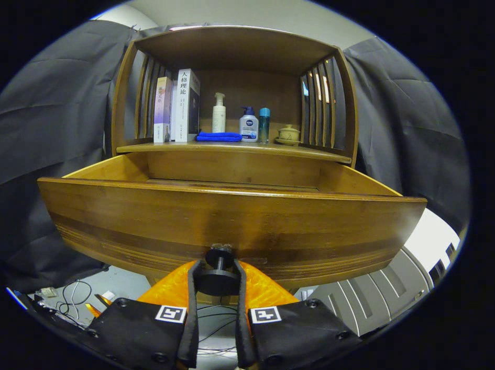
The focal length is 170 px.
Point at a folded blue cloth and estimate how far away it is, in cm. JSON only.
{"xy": [218, 137], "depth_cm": 48.1}
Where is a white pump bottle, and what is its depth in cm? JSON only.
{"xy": [219, 113], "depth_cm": 50.3}
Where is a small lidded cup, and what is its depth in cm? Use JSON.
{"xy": [288, 135], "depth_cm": 51.8}
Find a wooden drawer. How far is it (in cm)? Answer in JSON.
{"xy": [228, 214], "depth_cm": 13.9}
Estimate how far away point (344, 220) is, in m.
0.134
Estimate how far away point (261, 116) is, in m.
0.510
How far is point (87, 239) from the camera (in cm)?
17.1
